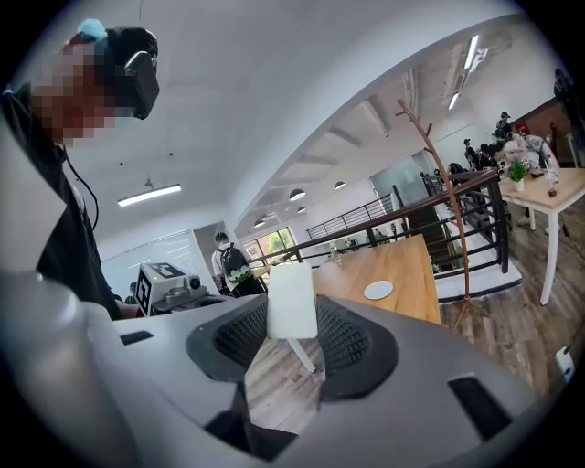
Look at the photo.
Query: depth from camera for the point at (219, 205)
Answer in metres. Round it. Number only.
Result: 3.4
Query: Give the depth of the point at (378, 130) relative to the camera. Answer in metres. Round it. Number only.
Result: 4.0
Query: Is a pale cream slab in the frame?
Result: yep
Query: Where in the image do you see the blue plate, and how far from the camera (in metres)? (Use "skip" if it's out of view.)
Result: skip
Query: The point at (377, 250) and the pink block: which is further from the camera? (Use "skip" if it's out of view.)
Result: skip
